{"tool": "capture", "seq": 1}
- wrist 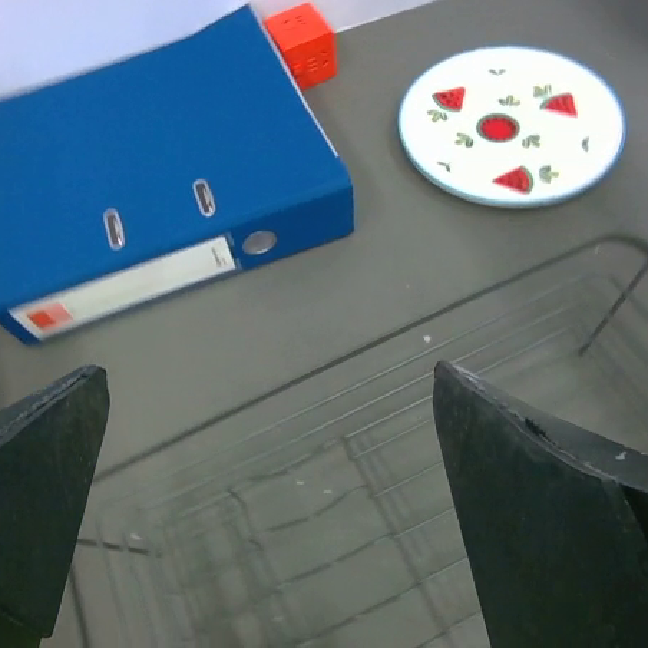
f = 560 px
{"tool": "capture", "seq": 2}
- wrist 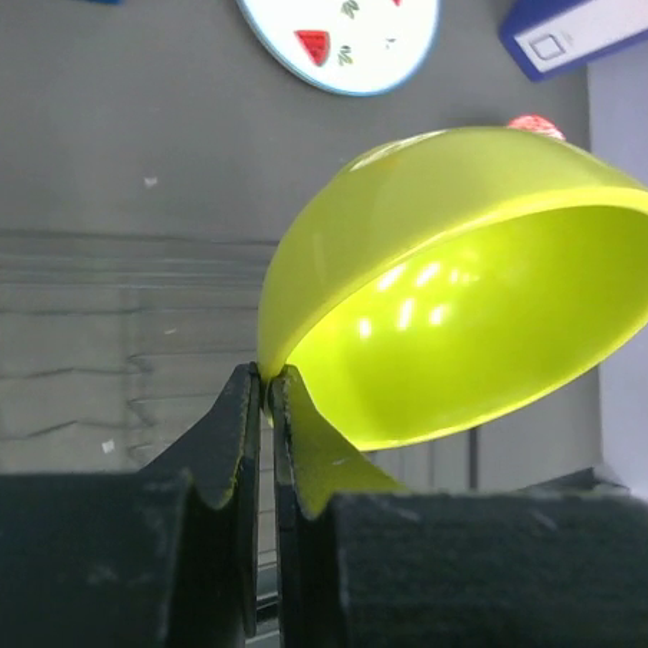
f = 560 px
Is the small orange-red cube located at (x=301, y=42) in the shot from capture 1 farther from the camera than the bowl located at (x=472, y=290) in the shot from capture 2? Yes
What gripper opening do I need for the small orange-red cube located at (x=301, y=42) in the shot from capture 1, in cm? 5.9
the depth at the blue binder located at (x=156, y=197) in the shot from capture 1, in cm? 47.9
